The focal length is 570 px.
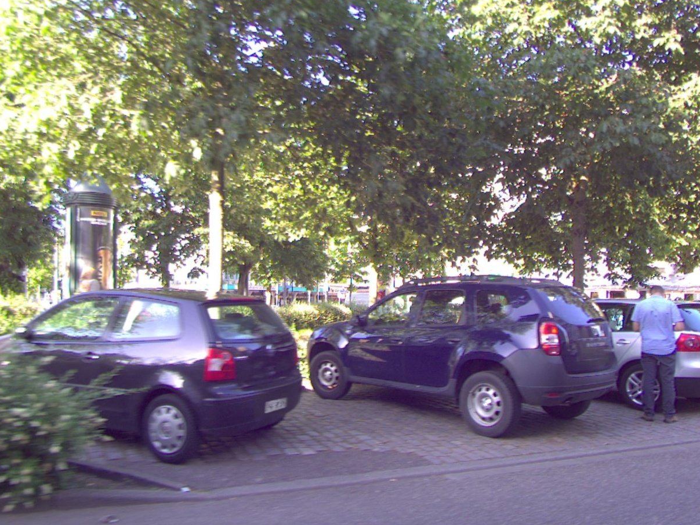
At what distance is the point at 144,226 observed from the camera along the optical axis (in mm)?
19938

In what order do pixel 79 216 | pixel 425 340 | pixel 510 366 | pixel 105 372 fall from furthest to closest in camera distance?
pixel 79 216
pixel 425 340
pixel 510 366
pixel 105 372

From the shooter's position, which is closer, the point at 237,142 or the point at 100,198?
the point at 237,142

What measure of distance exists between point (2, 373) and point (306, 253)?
24.8 m

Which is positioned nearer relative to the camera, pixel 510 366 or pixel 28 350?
pixel 28 350

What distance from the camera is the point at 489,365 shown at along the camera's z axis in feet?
21.1

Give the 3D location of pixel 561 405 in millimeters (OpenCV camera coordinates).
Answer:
(2579, 1677, 7021)

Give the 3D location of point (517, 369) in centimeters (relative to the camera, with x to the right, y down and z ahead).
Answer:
(170, 105, 585)

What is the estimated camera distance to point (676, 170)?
10555 millimetres

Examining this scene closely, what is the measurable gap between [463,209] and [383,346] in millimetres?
6197

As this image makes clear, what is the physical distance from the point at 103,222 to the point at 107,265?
128 centimetres

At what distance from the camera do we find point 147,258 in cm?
2262

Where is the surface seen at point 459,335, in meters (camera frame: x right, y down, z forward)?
(1.20, 0.78, 6.37)

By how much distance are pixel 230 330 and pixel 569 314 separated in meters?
3.54

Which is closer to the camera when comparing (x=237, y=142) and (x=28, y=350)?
(x=28, y=350)

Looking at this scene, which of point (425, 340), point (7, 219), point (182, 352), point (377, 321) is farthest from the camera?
point (7, 219)

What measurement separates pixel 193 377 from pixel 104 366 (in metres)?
1.08

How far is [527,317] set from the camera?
5.96 m

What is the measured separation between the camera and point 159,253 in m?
19.6

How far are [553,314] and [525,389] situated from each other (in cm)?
81

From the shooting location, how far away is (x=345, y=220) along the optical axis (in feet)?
56.0

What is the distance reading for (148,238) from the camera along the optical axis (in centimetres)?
1980

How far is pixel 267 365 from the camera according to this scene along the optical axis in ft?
17.2
